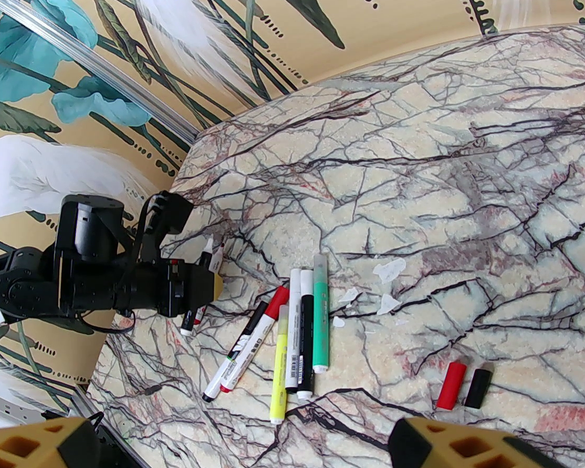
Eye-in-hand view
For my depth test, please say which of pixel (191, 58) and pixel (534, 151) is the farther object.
Pixel (191, 58)
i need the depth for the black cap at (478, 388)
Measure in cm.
22.2 centimeters
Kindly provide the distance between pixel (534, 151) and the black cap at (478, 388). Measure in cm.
23.9 centimeters
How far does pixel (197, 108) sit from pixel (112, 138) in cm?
23.0 centimeters
